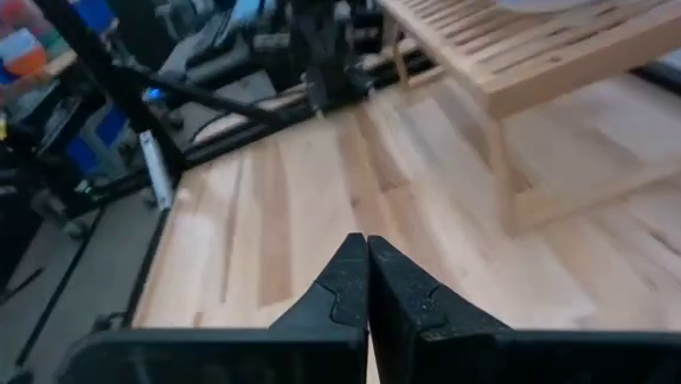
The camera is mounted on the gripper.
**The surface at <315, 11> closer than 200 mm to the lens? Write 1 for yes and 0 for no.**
0

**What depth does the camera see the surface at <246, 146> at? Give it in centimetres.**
77.0 cm

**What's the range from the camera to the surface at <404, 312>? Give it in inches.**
2.6 in

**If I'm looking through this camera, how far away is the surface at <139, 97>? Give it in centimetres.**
67.3 cm

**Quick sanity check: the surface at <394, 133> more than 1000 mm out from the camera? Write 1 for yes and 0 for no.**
0

